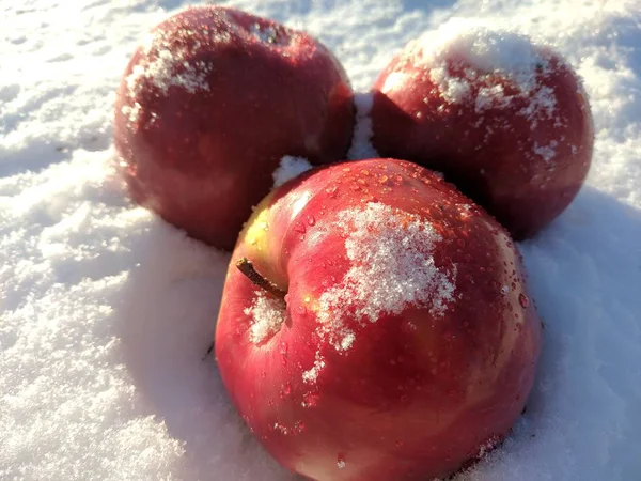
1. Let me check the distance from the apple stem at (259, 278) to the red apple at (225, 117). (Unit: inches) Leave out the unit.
2.2
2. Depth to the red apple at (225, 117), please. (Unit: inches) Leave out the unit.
10.9
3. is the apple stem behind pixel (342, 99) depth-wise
No
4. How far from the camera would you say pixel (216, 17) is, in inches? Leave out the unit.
11.4
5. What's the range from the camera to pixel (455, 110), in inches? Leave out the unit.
10.9
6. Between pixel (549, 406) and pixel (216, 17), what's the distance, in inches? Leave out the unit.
6.1
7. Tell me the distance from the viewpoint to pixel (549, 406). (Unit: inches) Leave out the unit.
10.2
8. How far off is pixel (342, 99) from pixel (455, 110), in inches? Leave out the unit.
1.6
